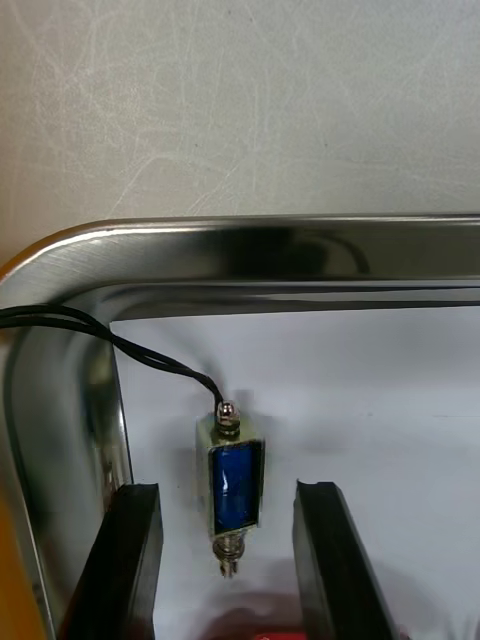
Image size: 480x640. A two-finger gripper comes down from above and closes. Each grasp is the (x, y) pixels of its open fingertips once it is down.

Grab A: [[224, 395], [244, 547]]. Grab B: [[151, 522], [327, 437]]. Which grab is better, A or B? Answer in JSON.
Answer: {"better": "B", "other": "finger_hits_object"}

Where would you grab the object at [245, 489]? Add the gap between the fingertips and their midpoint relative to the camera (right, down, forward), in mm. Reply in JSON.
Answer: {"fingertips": [[169, 492], [301, 479]], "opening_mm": 39, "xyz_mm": [1, 51, 115]}

